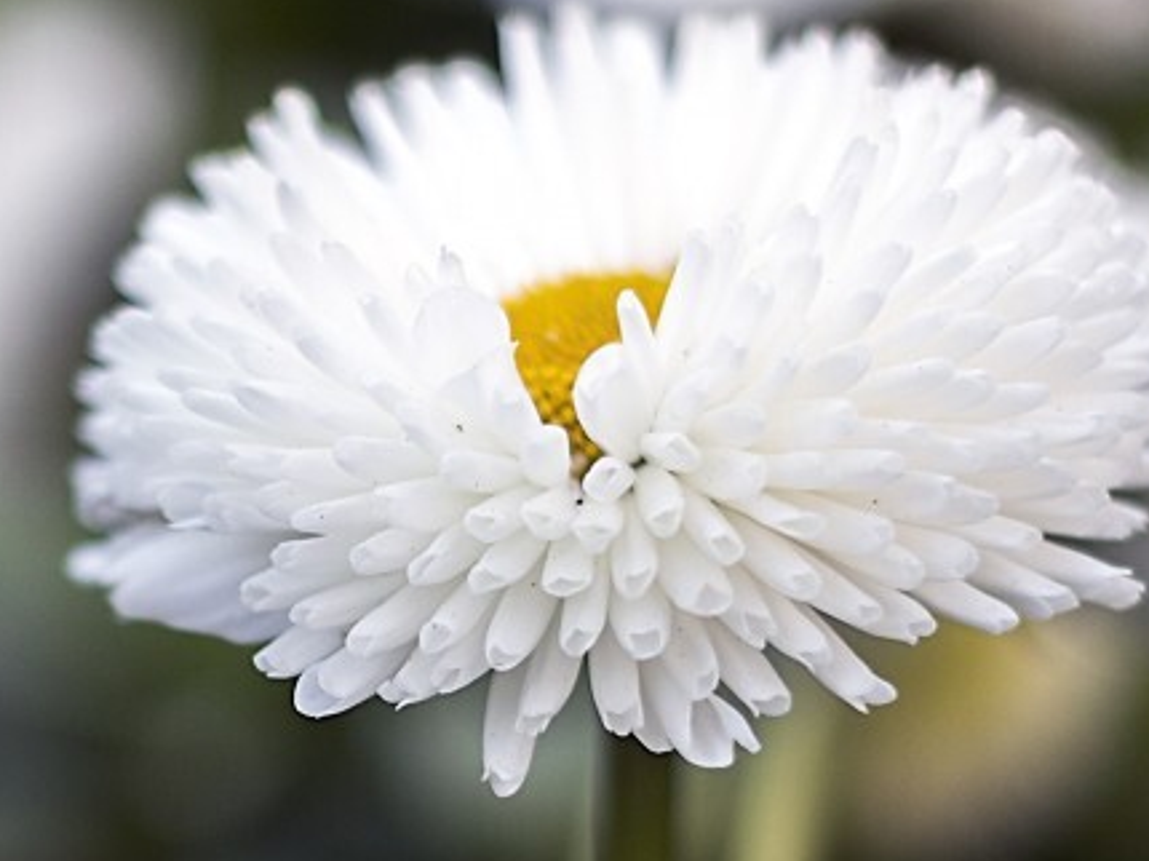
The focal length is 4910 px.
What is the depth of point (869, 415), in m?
0.17
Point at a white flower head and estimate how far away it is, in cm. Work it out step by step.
Pixel: (626, 381)
Opposite edges: (81, 434), (1139, 330)
Apparent size = √((1139 - 81)² + (434 - 330)²) = 1063 px
Real size ≈ 3.7 cm
Distance from the camera = focal length × real size / apparent size = 4910 × 3.7 / 1063 = 17.1 cm
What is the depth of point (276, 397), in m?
0.17
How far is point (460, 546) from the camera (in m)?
0.17
